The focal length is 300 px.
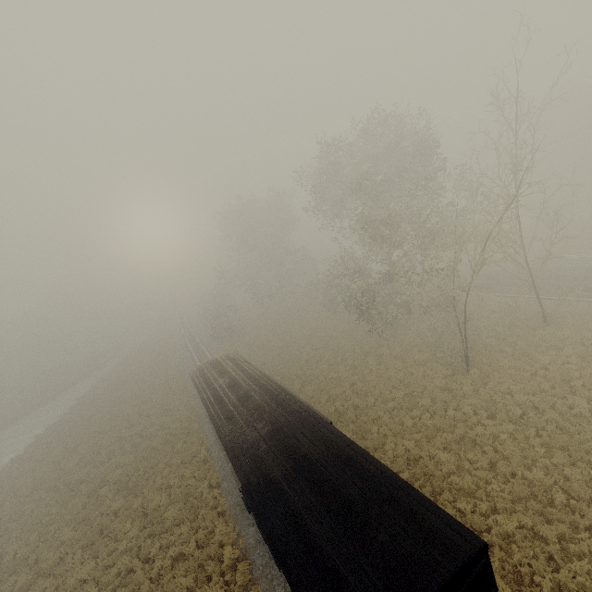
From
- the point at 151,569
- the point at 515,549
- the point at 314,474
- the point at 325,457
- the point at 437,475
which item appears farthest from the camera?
the point at 151,569

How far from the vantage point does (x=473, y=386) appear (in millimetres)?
16938

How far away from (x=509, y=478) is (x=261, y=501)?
33.4 feet

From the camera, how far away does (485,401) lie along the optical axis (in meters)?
16.0

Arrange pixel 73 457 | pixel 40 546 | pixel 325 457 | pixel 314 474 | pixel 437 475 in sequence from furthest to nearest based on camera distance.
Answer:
pixel 73 457
pixel 40 546
pixel 437 475
pixel 325 457
pixel 314 474

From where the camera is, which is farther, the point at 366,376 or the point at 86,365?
the point at 86,365

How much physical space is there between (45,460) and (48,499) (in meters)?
8.29

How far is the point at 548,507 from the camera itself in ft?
33.8

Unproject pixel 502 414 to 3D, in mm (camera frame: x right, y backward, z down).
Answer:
(10067, -14414, 5788)

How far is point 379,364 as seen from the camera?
77.6 feet

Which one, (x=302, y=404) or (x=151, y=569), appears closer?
(x=302, y=404)

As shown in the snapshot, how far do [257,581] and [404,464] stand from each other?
7729 mm

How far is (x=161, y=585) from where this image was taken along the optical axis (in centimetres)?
1265

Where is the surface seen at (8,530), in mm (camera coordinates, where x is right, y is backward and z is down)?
(-18876, -19453, 15411)

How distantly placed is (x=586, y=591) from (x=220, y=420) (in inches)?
507

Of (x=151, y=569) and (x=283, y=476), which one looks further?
(x=151, y=569)

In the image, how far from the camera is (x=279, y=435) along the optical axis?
1048 cm
